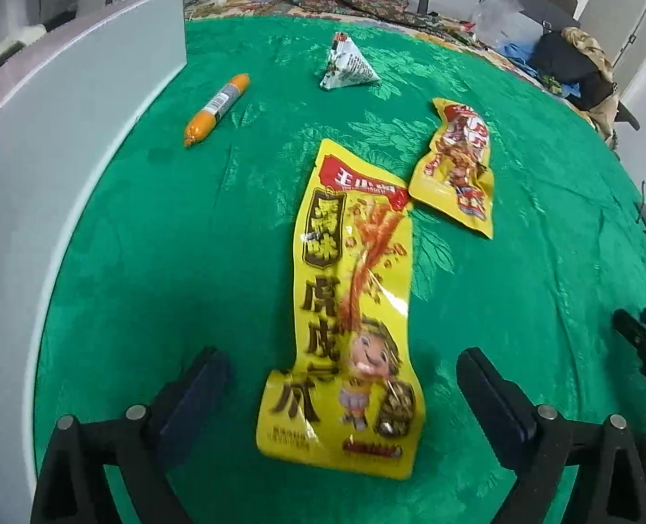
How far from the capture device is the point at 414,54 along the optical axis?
1.067 ft

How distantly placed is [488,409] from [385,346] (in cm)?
5.1

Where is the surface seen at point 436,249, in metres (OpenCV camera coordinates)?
(0.064, -0.007, 0.157)

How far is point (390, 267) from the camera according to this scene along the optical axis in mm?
135

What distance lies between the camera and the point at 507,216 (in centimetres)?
18.2

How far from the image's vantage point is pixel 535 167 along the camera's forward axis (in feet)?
0.748

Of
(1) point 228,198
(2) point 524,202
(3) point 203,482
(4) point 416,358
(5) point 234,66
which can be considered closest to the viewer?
(3) point 203,482

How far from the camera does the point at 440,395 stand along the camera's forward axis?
11.8cm

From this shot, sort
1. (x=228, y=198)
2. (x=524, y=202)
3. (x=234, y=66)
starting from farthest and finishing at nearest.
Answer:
1. (x=234, y=66)
2. (x=524, y=202)
3. (x=228, y=198)

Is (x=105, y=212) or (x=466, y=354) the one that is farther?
(x=105, y=212)

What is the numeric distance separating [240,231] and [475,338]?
0.444 feet

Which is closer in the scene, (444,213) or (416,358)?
(416,358)

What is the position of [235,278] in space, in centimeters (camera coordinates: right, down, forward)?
(-4.2, 0.8, 13.5)

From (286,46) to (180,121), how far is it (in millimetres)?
185

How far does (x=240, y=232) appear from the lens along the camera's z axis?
0.147 m

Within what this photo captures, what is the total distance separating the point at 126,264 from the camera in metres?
0.130

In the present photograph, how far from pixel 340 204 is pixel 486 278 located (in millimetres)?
95

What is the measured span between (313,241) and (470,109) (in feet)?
0.655

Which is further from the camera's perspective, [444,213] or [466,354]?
[444,213]

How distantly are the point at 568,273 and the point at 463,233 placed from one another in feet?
0.345

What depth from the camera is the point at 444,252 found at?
0.157 meters

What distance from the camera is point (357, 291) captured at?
0.415 feet

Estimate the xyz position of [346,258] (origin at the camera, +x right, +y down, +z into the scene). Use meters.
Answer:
(0.011, -0.002, 0.133)
